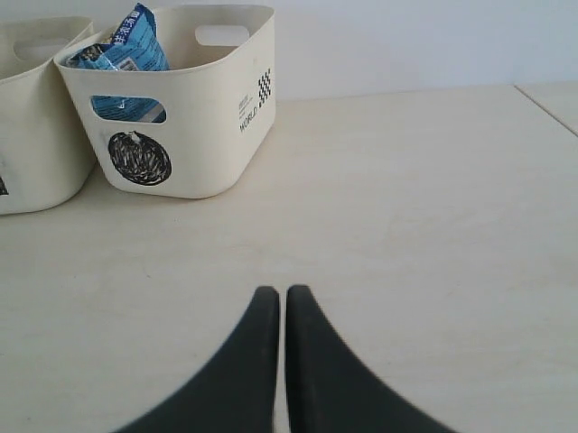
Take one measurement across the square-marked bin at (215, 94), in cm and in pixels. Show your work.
Physical size ≈ 23.7 cm
Edges: (74, 103), (274, 100)
Size in the image = √((274 − 74)² + (103 − 100)²) = 200 px
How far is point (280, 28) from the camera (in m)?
0.614
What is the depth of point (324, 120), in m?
0.619
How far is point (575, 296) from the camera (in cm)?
34.0
